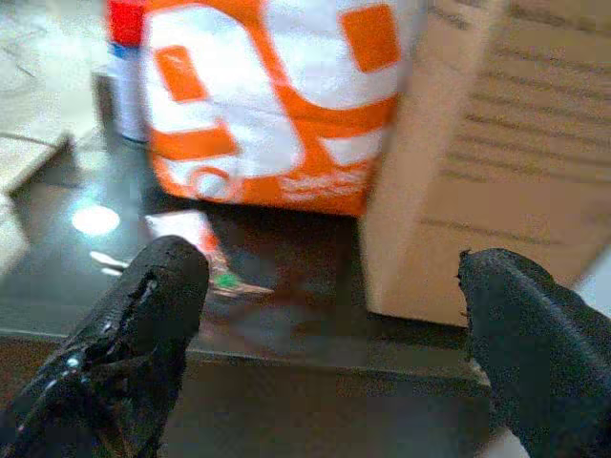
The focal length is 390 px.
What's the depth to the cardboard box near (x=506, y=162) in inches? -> 10.5 in.
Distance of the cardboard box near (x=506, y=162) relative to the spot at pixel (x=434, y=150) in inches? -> 1.9 in.
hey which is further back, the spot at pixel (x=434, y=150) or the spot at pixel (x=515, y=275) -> The spot at pixel (x=434, y=150).
